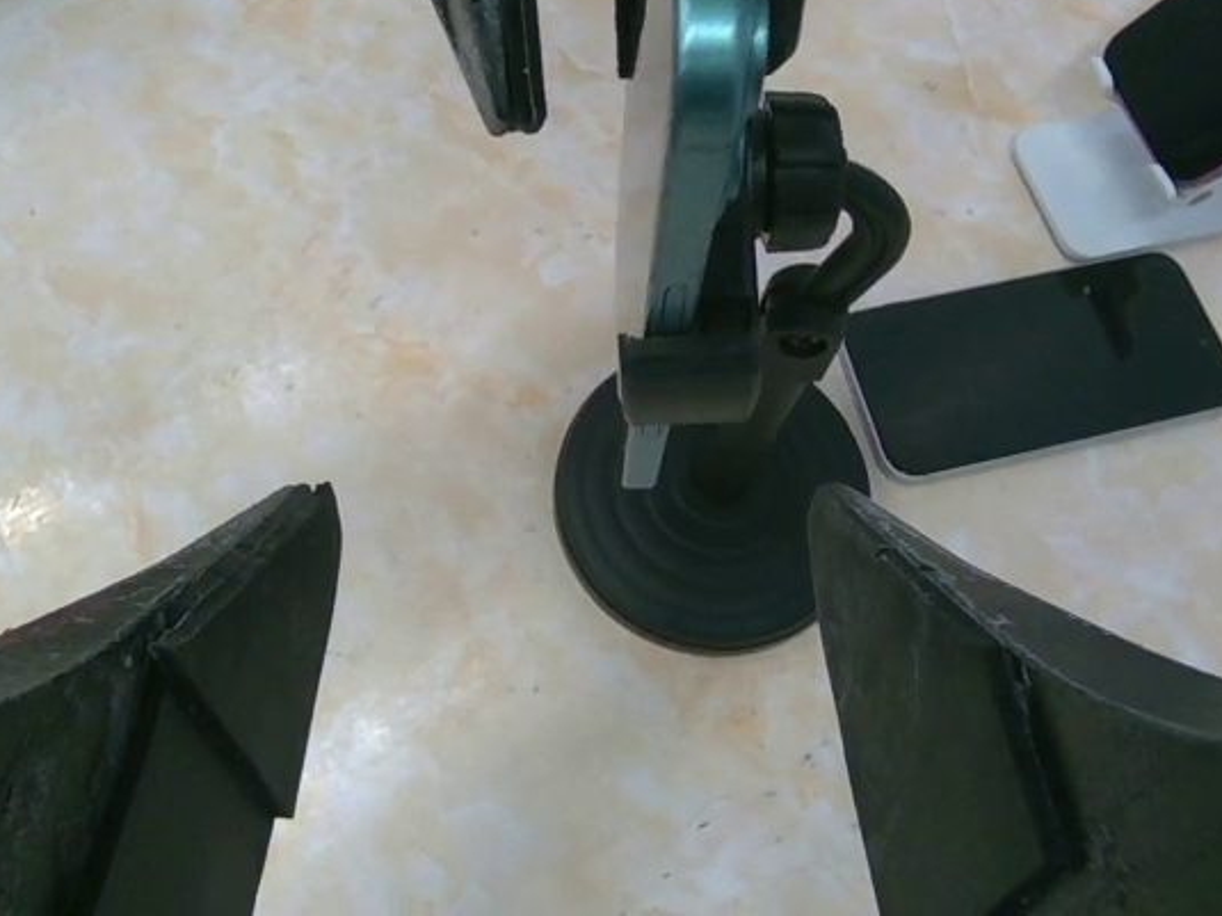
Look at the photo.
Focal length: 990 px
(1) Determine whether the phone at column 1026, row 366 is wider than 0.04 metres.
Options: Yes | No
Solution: Yes
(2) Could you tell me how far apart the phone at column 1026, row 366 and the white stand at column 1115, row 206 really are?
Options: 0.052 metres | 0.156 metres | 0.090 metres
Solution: 0.090 metres
